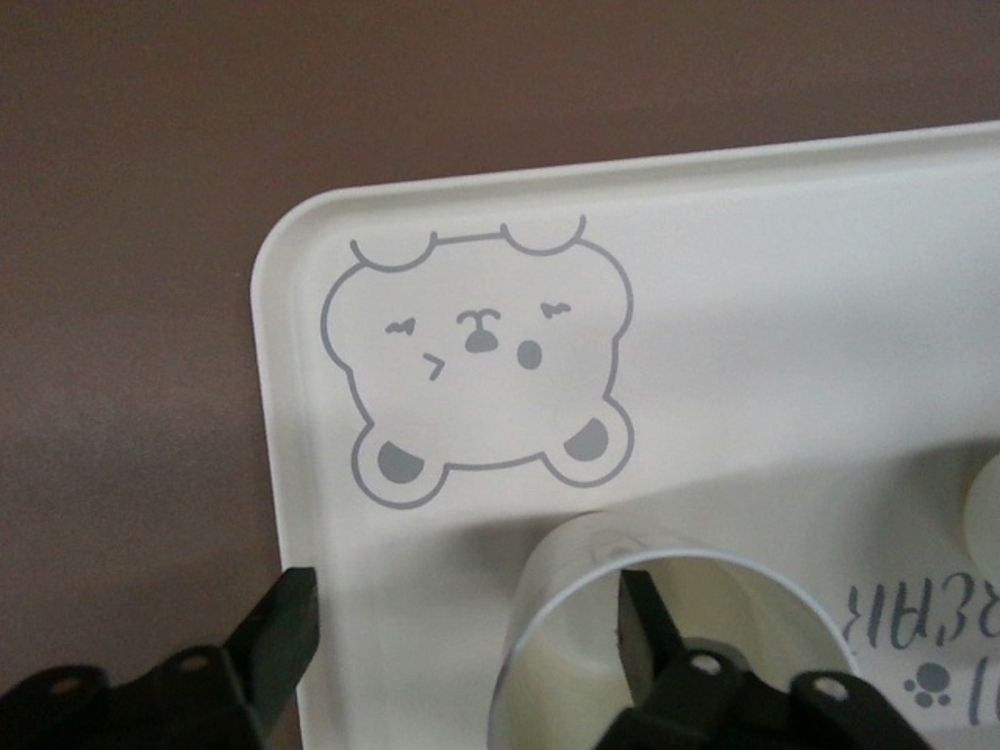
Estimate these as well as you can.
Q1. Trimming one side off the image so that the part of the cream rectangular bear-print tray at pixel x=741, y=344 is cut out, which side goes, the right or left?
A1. right

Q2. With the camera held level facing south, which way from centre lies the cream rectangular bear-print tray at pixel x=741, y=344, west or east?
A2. west

